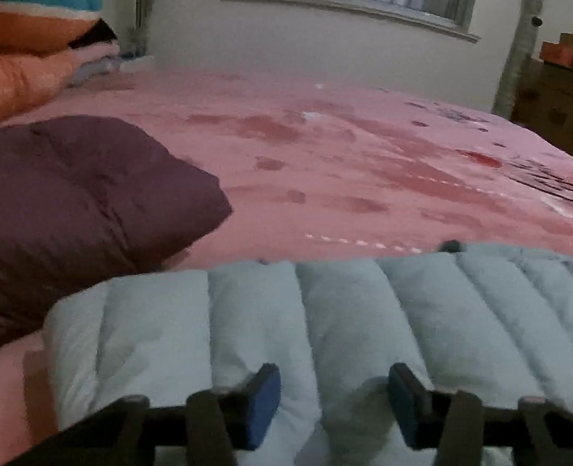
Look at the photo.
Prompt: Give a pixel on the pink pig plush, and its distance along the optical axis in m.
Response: not in this picture

Prompt: Identify the one closer to the camera: point (213, 345) or the pink bedspread seen at (367, 173).
Response: point (213, 345)

Prompt: Estimate depth: point (301, 182). (Unit: m) Digits only.
Response: 0.450

